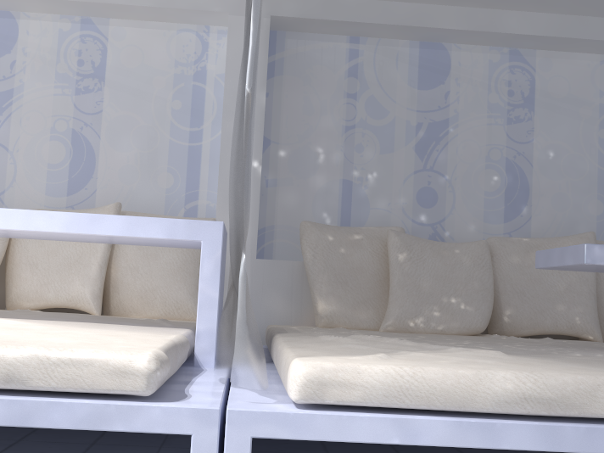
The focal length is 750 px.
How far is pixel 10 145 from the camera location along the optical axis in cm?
371

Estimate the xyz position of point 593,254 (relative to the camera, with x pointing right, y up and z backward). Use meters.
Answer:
(0.92, -0.09, -2.40)

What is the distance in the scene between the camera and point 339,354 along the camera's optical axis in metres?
1.77

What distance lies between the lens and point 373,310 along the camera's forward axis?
11.2ft

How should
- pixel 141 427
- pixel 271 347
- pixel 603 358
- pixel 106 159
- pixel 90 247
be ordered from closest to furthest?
1. pixel 141 427
2. pixel 603 358
3. pixel 271 347
4. pixel 90 247
5. pixel 106 159

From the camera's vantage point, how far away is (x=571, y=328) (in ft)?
11.1

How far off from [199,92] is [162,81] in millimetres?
196

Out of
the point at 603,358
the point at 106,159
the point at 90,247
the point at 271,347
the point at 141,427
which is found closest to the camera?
the point at 141,427

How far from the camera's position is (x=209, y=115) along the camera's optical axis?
3794 millimetres

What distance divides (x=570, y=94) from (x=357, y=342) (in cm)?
243

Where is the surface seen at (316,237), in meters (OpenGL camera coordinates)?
(0.07, -0.05, -3.51)

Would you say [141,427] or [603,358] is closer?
[141,427]

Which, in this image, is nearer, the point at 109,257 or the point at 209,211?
the point at 109,257

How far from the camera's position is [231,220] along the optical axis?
161 centimetres

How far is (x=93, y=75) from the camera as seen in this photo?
377 centimetres

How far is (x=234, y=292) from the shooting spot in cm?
179

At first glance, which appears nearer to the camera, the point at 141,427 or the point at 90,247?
the point at 141,427

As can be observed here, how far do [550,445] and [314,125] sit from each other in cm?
253

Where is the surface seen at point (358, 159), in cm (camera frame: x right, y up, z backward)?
(29, 34, -383)

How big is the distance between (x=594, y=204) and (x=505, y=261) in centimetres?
71

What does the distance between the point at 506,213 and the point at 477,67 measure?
77cm

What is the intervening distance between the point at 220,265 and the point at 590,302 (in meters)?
1.91

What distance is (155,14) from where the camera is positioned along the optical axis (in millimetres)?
3724
